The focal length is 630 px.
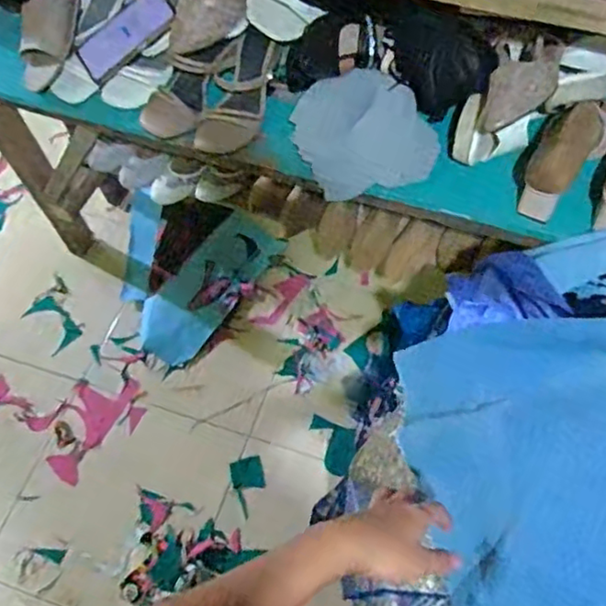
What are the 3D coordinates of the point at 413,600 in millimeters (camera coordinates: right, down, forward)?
(116, 306, 660)

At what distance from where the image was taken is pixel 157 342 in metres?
1.506

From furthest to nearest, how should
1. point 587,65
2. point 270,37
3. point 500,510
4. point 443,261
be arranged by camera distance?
point 443,261 > point 270,37 > point 587,65 > point 500,510

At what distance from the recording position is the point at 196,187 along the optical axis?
1341 mm

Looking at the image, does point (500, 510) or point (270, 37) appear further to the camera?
point (270, 37)

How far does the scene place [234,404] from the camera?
142.2 cm

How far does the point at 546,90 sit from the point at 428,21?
0.678 ft

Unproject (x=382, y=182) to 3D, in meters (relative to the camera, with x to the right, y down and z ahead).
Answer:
(0.112, -0.170, 0.863)

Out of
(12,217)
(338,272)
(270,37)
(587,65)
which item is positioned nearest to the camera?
(587,65)

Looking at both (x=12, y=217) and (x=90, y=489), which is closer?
(x=90, y=489)

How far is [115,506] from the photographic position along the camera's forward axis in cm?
136.0

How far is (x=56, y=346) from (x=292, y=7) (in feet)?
3.234

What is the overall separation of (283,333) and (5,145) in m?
0.686

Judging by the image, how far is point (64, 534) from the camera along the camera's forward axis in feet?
4.440

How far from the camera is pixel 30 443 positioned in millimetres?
1444

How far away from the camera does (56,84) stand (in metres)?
0.979

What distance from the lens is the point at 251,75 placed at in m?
0.950

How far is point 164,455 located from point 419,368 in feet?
2.501

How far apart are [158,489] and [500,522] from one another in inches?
35.89

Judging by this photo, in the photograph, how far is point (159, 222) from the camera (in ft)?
5.212

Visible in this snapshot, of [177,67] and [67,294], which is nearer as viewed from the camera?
[177,67]

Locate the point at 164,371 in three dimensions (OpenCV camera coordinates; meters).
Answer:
(-0.311, 0.153, 1.482)

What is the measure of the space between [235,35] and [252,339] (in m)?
0.728
